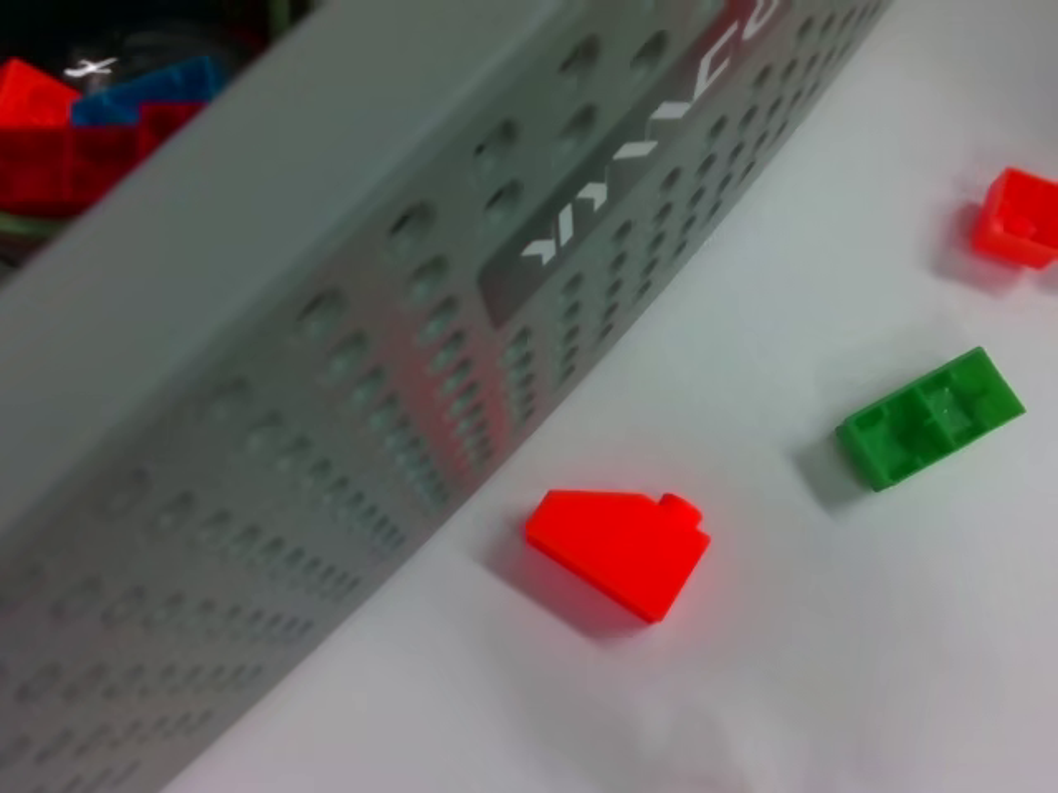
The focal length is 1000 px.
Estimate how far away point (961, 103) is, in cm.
23.1
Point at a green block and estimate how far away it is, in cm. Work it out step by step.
Position in the image: (949, 408)
Opposite edges: (853, 461), (1002, 380)
Size in the image = sqrt((1002 - 853)^2 + (461 - 380)^2) = 170 px
Real size ≈ 3.3 cm
Distance from the camera = focal length * real size / size in the image = 1000 * 3.3 / 170 = 19.4 cm
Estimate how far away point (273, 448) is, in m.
0.096
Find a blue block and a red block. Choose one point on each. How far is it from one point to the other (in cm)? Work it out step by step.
Blue block: pixel (192, 81), depth ≈ 22.0 cm
Red block: pixel (633, 546), depth ≈ 19.3 cm
Offset across the image ≈ 13.4 cm
Depth offset = 22.0 - 19.3 = 2.7 cm
Distance = sqrt(offset across the image^2 + depth offset^2) = sqrt(13.4^2 + 2.7^2) = 13.7 cm
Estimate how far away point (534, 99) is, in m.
0.084
